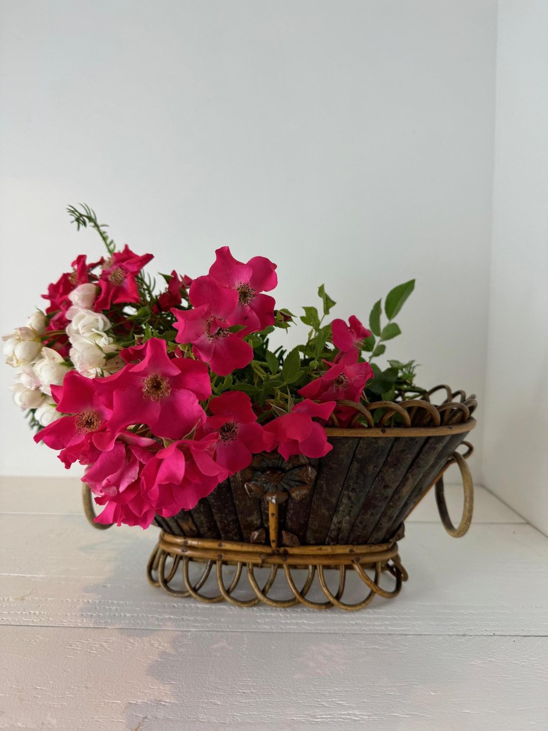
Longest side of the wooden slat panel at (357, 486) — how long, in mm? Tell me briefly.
Maybe 85 millimeters.

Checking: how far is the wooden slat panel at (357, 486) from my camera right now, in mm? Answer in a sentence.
I'd estimate 620 millimeters.

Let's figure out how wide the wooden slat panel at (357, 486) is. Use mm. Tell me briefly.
Something like 19 millimeters.

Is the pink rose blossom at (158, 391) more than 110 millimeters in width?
No

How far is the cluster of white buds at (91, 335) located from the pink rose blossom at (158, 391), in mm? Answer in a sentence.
They're about 126 millimeters apart.

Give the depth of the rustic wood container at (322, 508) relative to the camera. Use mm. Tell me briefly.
Roughly 629 millimeters from the viewpoint.

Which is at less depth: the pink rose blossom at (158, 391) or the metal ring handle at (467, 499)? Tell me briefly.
Looks like the pink rose blossom.

